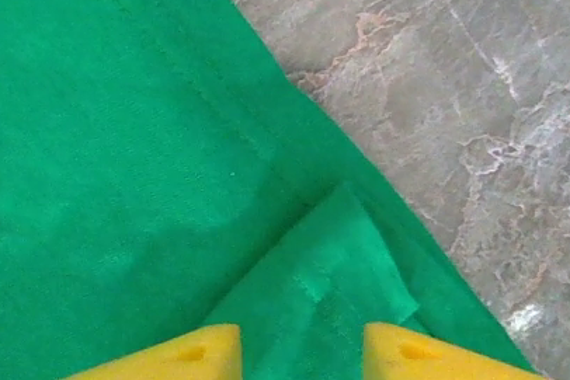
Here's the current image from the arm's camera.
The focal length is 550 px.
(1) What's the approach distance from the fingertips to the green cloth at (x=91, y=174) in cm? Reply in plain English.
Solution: About 4.9 centimetres, forward only.
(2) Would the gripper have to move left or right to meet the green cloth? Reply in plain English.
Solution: Left, that's it.
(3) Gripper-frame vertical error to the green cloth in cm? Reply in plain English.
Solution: You need 0.7 centimetres up.
